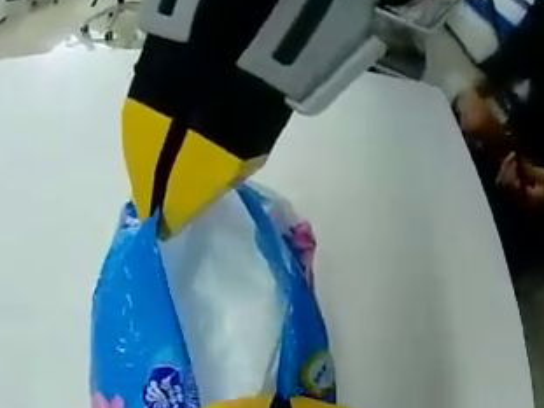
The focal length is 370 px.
I'm trying to figure out if the surface at x=480, y=21 or the surface at x=478, y=247 is closer to the camera. Which?
Answer:
the surface at x=478, y=247
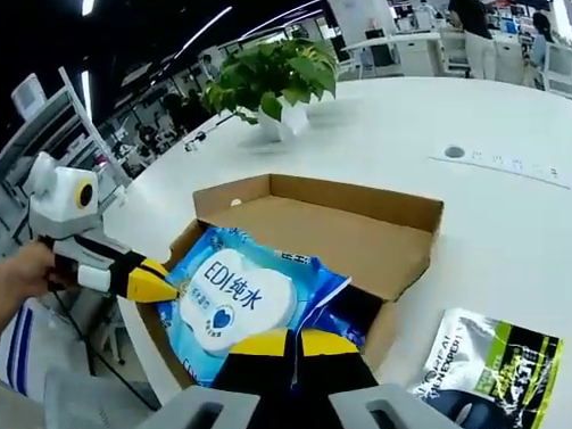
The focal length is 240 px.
I'm trying to figure out if the surface at x=425, y=238 or the surface at x=115, y=68 is closer to the camera. Which?
Answer:
the surface at x=425, y=238
